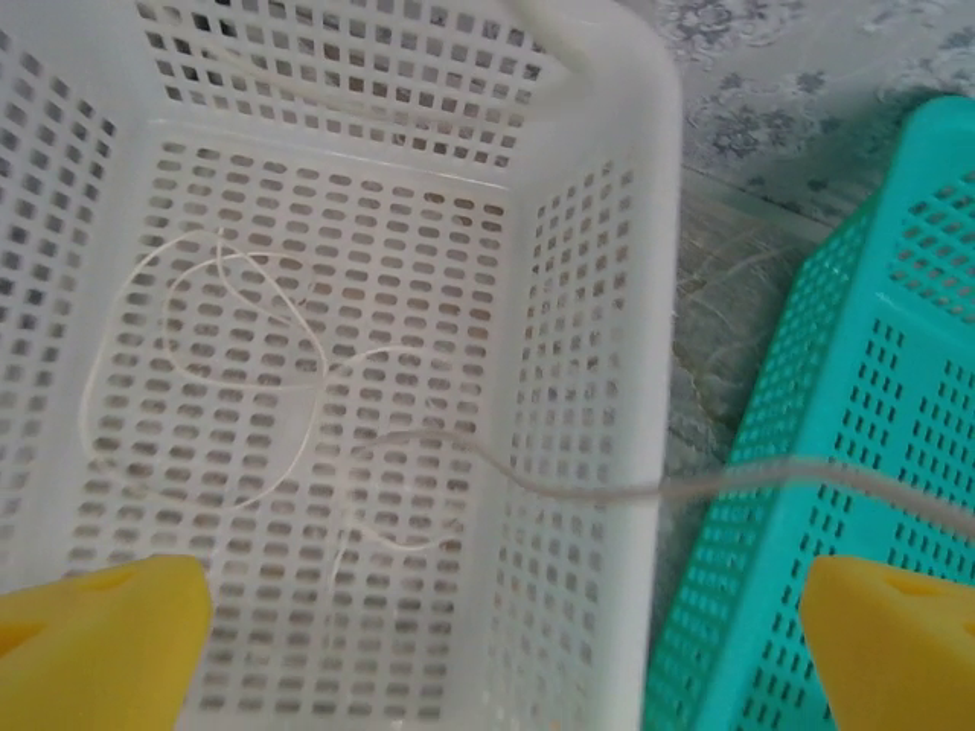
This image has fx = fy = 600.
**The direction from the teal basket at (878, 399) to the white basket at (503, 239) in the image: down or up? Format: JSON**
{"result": "up"}

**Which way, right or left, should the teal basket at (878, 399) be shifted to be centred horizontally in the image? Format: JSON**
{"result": "left"}

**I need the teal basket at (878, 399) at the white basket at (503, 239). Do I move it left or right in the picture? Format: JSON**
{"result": "left"}

